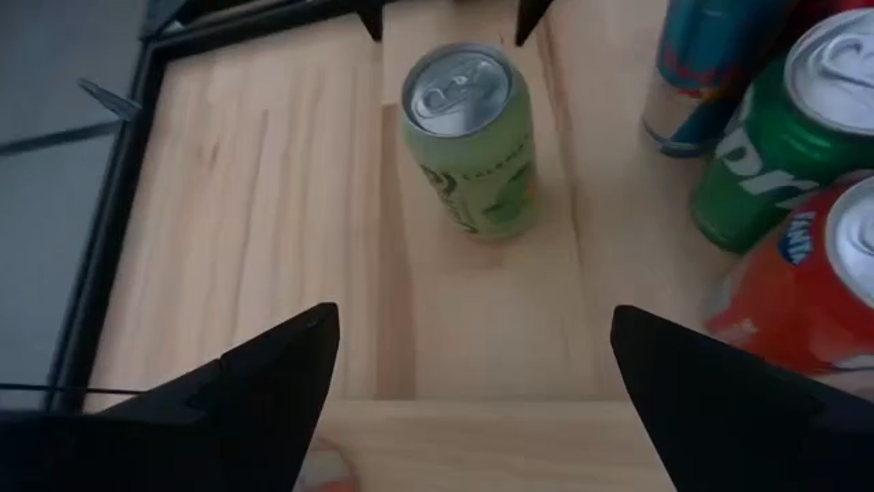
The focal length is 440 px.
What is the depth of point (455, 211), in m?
0.259
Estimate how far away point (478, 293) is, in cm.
29.4
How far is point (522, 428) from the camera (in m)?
0.222
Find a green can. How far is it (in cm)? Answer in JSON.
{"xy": [466, 127], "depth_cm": 19.5}
